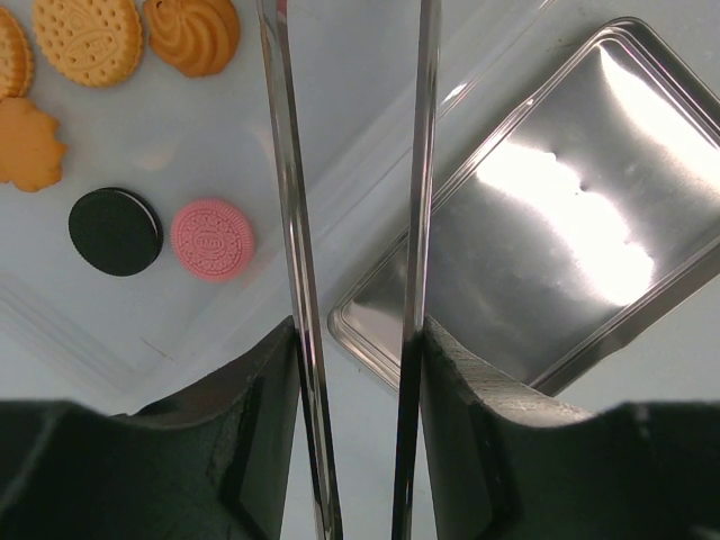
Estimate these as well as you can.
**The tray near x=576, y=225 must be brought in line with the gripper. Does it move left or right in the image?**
left

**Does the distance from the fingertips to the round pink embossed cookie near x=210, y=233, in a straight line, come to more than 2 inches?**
yes

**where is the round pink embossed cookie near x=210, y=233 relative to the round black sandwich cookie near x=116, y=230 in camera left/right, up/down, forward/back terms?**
right by 1.9 inches, then down by 0.1 inches, then forward by 0.0 inches

